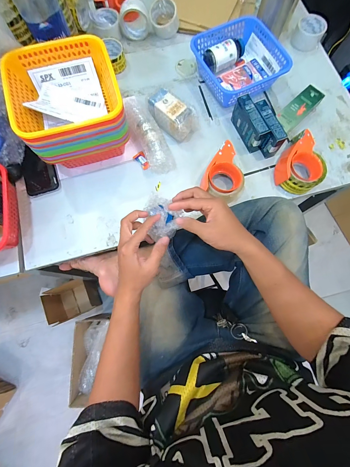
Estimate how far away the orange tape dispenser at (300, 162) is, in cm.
58.0
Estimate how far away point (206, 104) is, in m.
0.666
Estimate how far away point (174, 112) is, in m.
0.585
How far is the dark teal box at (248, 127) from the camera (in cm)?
59.9
